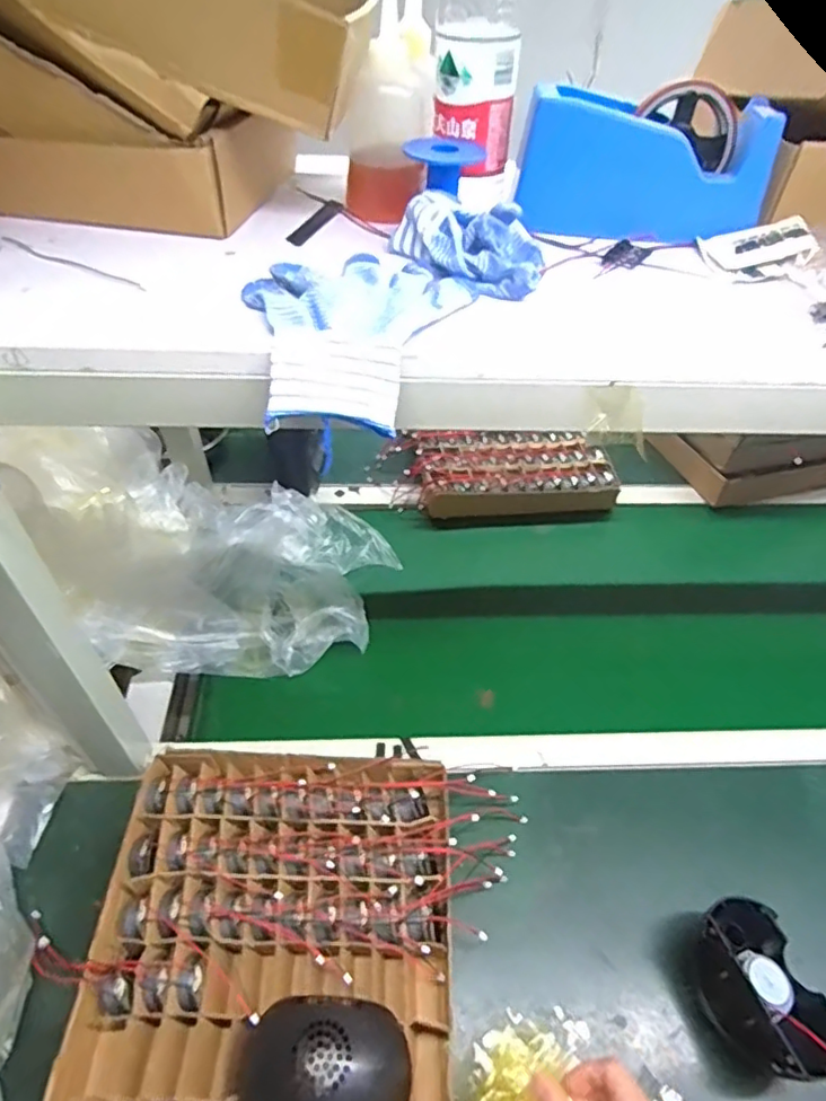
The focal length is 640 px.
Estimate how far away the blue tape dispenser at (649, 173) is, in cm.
52.1
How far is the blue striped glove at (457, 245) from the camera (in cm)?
45.6
